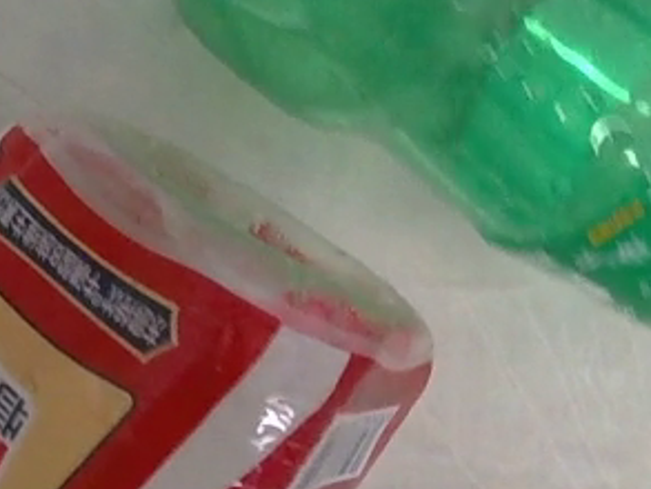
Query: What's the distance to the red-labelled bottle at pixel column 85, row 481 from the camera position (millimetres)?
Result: 83 millimetres or so.
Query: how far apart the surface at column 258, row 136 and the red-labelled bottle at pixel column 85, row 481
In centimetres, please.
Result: That's roughly 9.1 centimetres.
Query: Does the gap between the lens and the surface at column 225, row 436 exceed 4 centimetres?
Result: Yes
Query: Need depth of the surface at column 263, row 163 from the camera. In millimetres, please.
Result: Its depth is about 163 millimetres.
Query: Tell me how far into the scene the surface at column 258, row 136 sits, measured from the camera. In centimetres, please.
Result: The depth is 16.2 centimetres.
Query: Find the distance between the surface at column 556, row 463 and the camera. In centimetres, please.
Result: It's 19.8 centimetres away.
